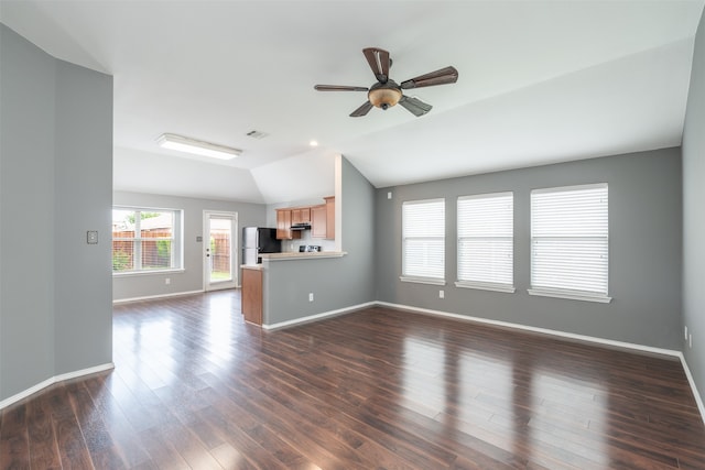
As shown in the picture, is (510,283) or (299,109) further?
(510,283)

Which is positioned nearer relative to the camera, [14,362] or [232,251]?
[14,362]

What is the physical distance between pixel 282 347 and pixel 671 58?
4.61 meters

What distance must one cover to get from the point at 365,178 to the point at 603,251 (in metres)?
3.86

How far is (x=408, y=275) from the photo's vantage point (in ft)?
19.7

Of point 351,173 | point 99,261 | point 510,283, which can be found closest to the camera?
point 99,261

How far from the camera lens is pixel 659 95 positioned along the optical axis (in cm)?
303

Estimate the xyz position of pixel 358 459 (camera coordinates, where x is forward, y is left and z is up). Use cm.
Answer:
(191, -4, -132)

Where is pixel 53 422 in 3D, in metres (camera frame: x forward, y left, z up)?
(2.28, 2.11, -1.32)

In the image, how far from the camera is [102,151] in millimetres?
3150

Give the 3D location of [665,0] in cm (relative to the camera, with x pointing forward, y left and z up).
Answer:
(206, -200, 150)

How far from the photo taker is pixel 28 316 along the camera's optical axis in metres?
2.64

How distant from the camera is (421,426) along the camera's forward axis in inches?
88.4

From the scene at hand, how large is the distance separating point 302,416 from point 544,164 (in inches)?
171

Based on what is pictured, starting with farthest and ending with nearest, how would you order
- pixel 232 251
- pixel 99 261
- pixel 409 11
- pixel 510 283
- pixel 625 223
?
1. pixel 232 251
2. pixel 510 283
3. pixel 625 223
4. pixel 99 261
5. pixel 409 11

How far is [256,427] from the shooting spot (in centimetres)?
224

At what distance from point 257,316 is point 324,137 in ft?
9.58

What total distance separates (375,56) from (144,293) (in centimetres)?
707

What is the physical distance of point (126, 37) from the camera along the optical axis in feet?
8.38

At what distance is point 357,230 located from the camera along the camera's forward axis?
6055 mm

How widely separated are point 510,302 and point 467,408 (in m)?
2.70

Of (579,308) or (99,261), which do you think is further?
(579,308)

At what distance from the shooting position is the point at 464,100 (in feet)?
11.9
